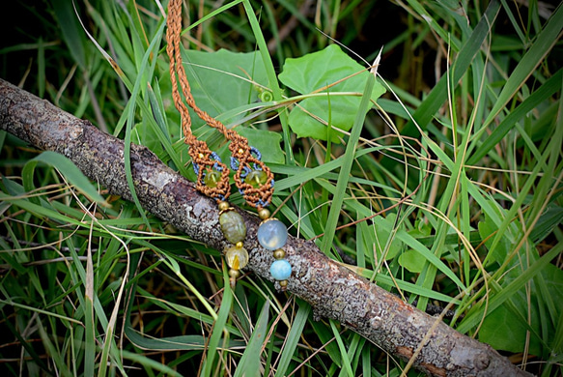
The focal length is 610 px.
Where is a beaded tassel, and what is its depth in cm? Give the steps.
Position in the image: (234, 238)
Opposite edges: (227, 202), (234, 287)
Span in pixels = sqrt((234 - 227)**2 + (287 - 202)**2) = 85 px
True span ~ 3.0 cm
Depth = focal length * true span / span in pixels = 610 * 3.0 / 85 = 21.5 cm
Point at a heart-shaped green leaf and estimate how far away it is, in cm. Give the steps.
Position in the image: (333, 97)
Opposite edges: (313, 137), (338, 46)
Span in pixels = sqrt((338 - 313)**2 + (137 - 46)**2) = 94 px
True span ~ 3.8 cm
Depth = focal length * true span / span in pixels = 610 * 3.8 / 94 = 24.7 cm
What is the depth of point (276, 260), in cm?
21.4
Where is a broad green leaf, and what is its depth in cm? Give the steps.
Position in the image: (230, 96)
Opposite edges: (206, 52), (268, 161)
Span in pixels = sqrt((268 - 206)**2 + (161 - 52)**2) = 125 px
True span ~ 5.3 cm
Depth = focal length * true span / span in pixels = 610 * 5.3 / 125 = 25.9 cm
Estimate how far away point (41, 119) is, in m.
0.22
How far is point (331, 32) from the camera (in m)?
0.33
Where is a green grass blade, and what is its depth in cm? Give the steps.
Position in the image: (346, 167)
Opposite edges: (324, 252), (371, 74)
Span in pixels = sqrt((371 - 324)**2 + (252 - 74)**2) = 184 px
True span ~ 6.5 cm
Depth = focal length * true span / span in pixels = 610 * 6.5 / 184 = 21.5 cm
